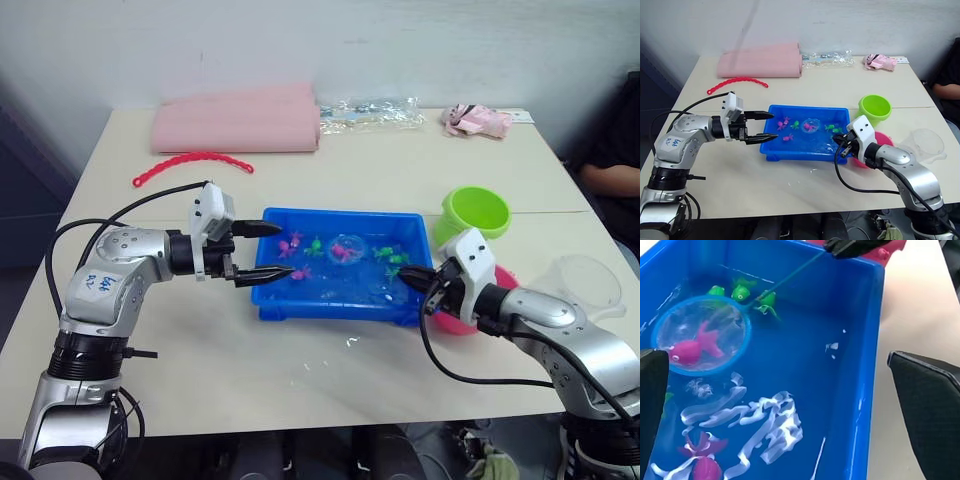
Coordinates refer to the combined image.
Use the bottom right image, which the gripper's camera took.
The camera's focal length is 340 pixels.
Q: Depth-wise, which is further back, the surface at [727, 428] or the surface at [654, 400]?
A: the surface at [727, 428]
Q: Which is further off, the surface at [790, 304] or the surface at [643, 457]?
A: the surface at [790, 304]
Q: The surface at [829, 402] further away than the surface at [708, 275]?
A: no
